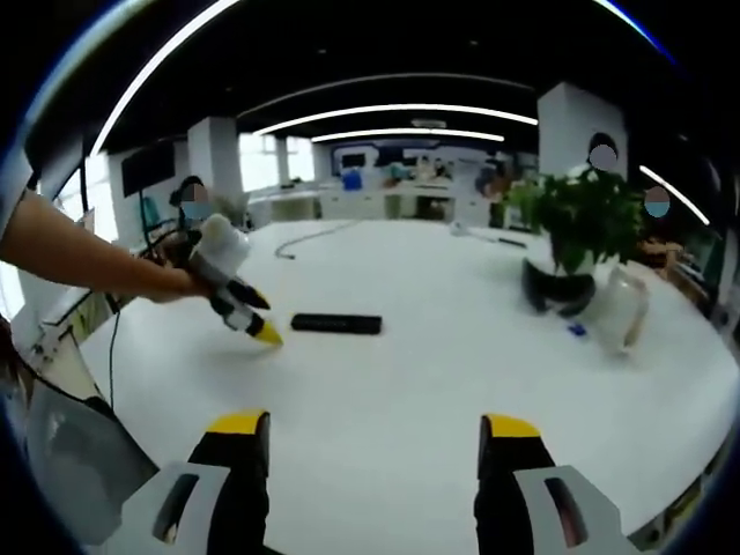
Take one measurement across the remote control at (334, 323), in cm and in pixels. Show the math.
Physical span ≈ 15.2 cm
Edges: (290, 322), (382, 325)
Apparent span = √((382 - 290)² + (325 - 322)²) = 92 px
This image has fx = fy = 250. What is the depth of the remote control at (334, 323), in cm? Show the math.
Distance from the camera = focal length · physical span / apparent span = 250 · 15.2 / 92 = 41.3 cm
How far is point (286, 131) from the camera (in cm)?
403.1
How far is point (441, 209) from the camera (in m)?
2.928
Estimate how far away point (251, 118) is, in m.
3.112
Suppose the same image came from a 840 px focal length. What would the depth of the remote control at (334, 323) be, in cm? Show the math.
Distance from the camera = focal length · physical span / apparent span = 840 · 15.2 / 92 = 138.8 cm
